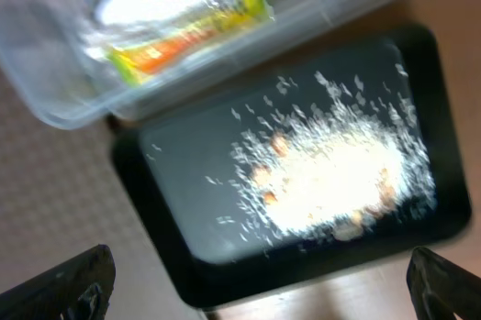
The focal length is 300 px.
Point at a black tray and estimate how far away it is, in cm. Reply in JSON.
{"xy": [226, 266], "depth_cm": 31.5}
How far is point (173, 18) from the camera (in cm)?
23.3
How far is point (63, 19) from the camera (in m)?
0.254
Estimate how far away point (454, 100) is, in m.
0.260
